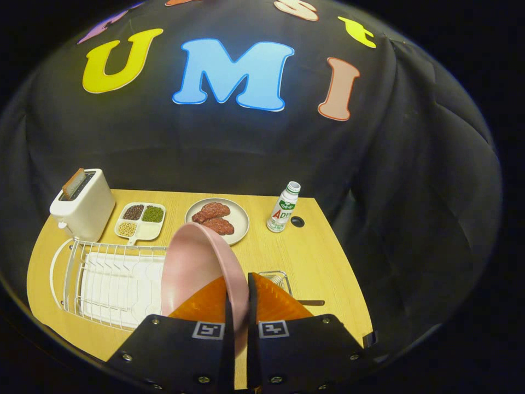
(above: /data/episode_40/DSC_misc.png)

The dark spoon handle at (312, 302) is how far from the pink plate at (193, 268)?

approx 34.0 centimeters

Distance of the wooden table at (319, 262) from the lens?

The depth is 47.6 centimeters.

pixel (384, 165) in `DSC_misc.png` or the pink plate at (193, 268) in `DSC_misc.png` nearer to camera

The pink plate at (193, 268) in `DSC_misc.png`.

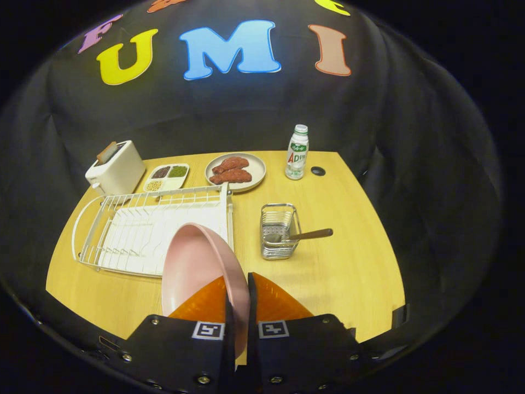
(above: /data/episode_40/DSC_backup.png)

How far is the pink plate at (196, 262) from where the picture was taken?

It's 19.7 centimeters away.

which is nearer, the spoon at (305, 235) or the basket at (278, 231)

The spoon.

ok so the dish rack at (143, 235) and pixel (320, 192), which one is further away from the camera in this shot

Pixel (320, 192) is further.

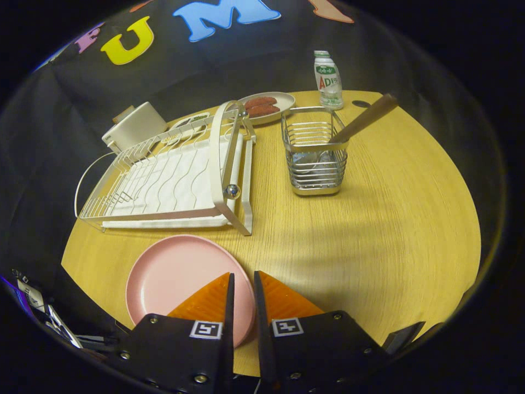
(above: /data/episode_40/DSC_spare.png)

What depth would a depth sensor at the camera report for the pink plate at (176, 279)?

That's 19.2 centimeters.

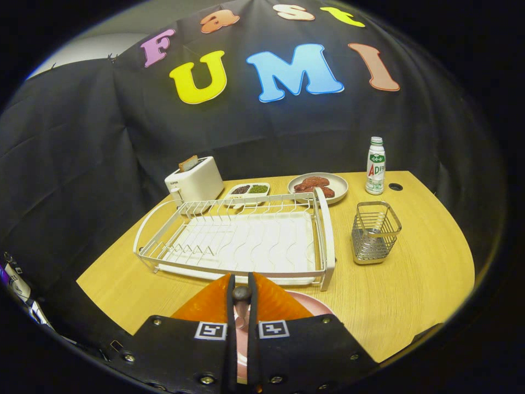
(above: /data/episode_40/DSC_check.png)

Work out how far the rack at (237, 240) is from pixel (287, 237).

They're about 11.6 centimeters apart.

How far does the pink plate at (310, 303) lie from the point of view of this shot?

The depth is 20.7 centimeters.

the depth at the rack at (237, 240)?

About 40.1 centimeters.

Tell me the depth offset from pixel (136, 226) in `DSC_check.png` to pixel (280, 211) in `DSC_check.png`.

-10.9 centimeters.

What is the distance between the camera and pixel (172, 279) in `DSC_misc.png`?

19.8 centimeters from the camera.

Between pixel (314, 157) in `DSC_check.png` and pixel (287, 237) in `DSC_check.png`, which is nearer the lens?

Going with pixel (287, 237) in `DSC_check.png`.

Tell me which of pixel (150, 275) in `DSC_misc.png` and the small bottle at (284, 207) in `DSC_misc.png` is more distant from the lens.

The small bottle at (284, 207) in `DSC_misc.png`, it's more distant.

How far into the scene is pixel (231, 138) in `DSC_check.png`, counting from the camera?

About 72.2 centimeters from the camera.

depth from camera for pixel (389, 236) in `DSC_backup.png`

65.0 centimeters or so.

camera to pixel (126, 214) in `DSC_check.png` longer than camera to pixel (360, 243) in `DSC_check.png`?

yes

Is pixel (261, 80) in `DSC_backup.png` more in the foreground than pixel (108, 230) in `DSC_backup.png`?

no

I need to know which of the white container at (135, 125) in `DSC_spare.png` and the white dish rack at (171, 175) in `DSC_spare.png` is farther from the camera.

The more distant is the white container.

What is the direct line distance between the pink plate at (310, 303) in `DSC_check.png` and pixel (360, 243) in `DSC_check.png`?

The distance is about 14.1 centimeters.

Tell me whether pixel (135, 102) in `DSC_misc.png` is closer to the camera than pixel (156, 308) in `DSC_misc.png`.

no

